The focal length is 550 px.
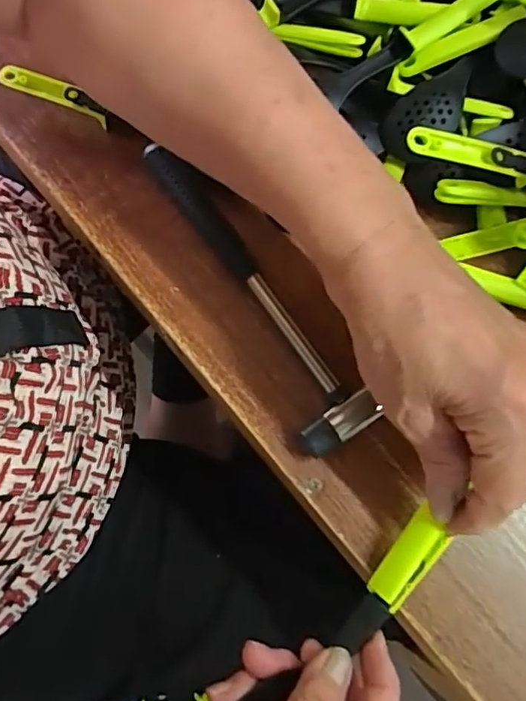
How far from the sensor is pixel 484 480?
0.24 metres

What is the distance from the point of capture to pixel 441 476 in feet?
0.85

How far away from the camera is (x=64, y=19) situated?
24.0 cm

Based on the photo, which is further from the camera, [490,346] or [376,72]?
[376,72]

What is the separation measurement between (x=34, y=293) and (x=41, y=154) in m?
0.09

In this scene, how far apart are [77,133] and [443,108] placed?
0.23 metres

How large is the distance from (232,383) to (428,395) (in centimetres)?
11.7

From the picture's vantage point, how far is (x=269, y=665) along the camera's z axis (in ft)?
0.93

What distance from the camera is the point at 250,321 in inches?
12.44

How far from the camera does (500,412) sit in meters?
0.22

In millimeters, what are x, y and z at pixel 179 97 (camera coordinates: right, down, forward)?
(-37, -111, 232)

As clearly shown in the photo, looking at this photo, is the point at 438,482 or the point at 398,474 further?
the point at 398,474

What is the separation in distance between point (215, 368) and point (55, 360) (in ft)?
0.30

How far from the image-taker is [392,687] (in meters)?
0.27

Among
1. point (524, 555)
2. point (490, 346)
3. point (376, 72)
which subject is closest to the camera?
point (490, 346)

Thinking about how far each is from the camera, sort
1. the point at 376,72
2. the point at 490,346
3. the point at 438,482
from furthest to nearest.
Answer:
the point at 376,72
the point at 438,482
the point at 490,346

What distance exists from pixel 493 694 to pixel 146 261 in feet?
0.93

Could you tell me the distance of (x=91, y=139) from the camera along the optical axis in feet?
1.11

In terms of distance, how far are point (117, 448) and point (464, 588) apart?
24.6cm

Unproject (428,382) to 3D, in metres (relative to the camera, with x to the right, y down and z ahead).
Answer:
(0.065, 0.011, 0.226)

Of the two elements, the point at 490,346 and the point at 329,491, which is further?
the point at 329,491

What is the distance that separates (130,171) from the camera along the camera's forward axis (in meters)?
0.33

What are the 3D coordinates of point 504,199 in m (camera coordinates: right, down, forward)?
(0.138, -0.089, 0.321)
